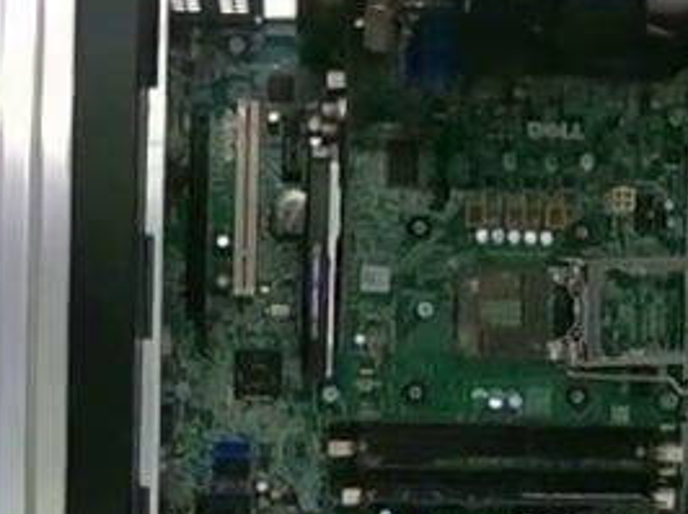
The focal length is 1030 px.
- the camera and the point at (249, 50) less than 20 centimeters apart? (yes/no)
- no
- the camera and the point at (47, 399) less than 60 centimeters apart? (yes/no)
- yes
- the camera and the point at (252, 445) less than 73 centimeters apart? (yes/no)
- yes
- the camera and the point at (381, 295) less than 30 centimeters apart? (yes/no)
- no
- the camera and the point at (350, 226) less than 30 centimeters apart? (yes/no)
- no
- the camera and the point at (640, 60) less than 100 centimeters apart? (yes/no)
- yes
